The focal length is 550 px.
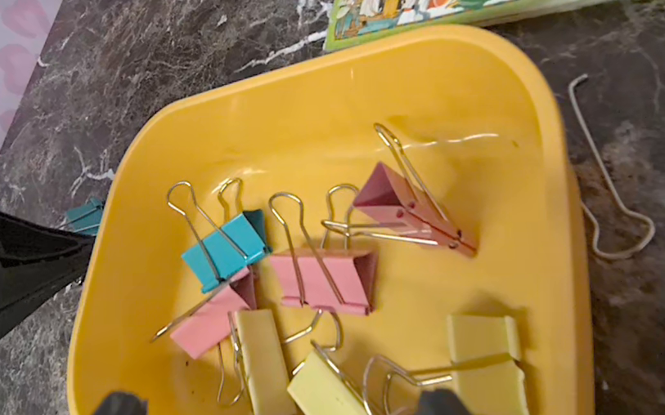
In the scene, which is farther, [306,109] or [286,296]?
[286,296]

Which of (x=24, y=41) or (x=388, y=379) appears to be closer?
(x=388, y=379)

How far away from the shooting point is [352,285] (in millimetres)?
260

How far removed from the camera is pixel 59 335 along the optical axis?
424 millimetres

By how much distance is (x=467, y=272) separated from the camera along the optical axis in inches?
9.55

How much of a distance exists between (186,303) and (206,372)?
0.039 m

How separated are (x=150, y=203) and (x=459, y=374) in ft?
0.637

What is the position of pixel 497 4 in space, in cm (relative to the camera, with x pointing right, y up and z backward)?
(7.7, 9.0, -25.8)

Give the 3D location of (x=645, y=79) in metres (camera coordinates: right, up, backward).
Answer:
(0.120, 0.048, -0.223)

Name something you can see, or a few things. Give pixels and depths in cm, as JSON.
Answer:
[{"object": "binder clips", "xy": [319, 282], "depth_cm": 27.0}]

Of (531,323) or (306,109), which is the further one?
(306,109)

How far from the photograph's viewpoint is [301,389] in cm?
24.5

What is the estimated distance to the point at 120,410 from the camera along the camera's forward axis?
0.090m

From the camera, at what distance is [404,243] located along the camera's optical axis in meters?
0.263

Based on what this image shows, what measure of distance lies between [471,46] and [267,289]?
6.56 inches

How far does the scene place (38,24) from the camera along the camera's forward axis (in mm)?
672

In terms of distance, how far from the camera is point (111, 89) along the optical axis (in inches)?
19.36

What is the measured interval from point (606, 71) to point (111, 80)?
42.3 cm
